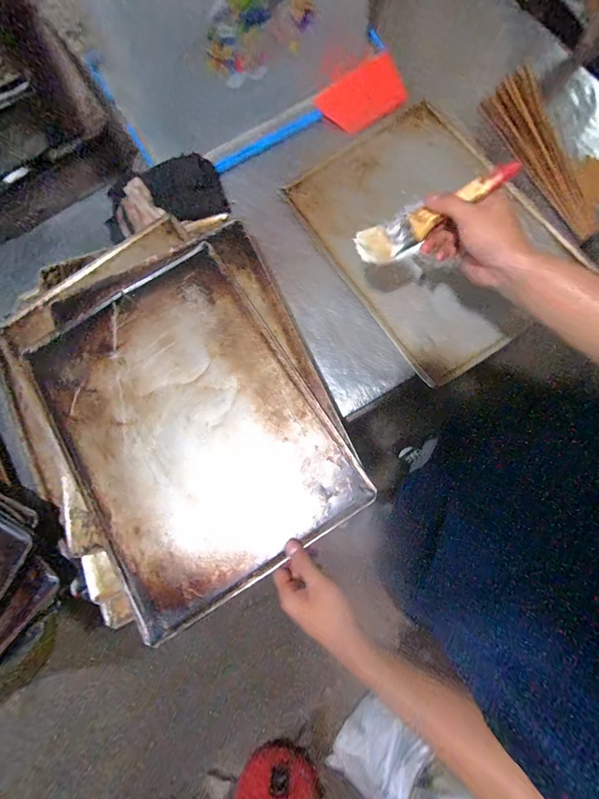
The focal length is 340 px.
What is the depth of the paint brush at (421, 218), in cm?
39.2
